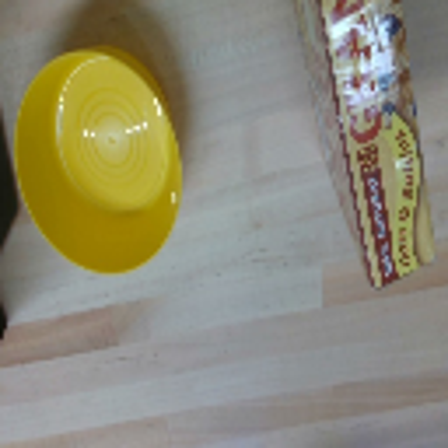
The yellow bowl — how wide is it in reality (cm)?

12.2

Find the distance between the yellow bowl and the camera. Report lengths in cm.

34.9

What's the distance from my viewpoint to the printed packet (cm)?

21.8

